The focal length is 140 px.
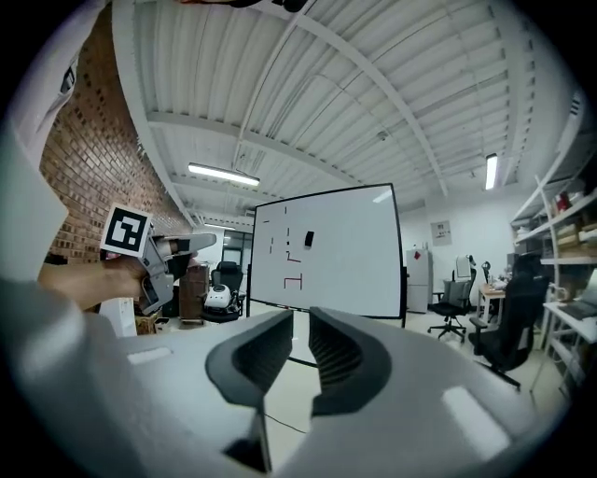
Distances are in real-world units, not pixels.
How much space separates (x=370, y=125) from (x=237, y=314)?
10.518 feet

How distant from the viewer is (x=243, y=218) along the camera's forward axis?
4.442m

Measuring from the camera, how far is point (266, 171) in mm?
2689

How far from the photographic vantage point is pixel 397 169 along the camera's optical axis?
2.323m

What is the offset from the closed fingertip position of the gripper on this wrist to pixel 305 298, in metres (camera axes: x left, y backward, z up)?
(-0.055, -0.870, -0.383)

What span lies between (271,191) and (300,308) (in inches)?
126.49

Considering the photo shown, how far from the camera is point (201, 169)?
1.821 m

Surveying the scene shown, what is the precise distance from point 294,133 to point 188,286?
2.826 m

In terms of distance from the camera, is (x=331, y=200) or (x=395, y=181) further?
(x=395, y=181)

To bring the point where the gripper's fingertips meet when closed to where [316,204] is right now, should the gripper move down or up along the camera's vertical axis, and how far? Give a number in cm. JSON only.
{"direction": "up", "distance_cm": 31.7}

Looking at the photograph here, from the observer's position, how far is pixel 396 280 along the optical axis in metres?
0.746

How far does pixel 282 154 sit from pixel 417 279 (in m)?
3.947

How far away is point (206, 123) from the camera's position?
4.494 feet

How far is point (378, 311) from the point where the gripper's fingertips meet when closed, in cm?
90.8

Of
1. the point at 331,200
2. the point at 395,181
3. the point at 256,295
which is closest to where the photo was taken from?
the point at 331,200

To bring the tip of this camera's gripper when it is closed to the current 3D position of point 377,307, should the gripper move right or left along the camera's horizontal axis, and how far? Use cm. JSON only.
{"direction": "right", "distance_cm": 49.5}

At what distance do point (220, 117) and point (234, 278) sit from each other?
242.5 centimetres

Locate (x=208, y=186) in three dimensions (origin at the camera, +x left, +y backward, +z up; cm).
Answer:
(215.1, -290.1, 124.1)

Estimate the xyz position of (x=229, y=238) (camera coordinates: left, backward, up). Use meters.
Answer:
(2.380, -4.501, -0.004)

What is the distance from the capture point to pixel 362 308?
797 mm

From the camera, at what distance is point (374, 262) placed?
0.827 meters

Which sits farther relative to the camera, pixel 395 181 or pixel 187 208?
pixel 187 208

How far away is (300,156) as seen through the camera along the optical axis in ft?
6.929

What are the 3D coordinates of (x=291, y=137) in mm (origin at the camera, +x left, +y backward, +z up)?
(112, -1856, 1519)

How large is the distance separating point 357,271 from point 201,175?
3.559 meters

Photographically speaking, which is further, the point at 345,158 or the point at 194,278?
the point at 345,158

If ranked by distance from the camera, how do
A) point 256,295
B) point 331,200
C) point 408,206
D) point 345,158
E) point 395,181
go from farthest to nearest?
point 408,206 > point 395,181 > point 345,158 > point 256,295 > point 331,200
